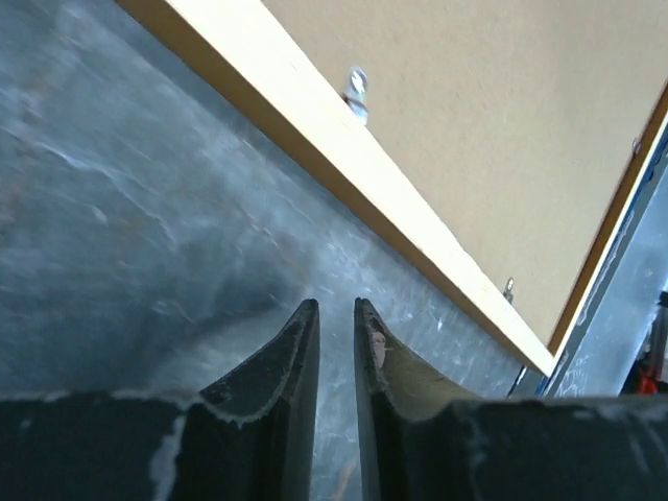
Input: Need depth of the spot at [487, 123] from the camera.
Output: 19.4 cm
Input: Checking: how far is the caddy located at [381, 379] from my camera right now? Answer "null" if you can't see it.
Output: null
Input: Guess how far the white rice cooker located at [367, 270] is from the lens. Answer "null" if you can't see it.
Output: null
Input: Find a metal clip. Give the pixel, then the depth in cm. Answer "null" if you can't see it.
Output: [356, 85], 13.6 cm
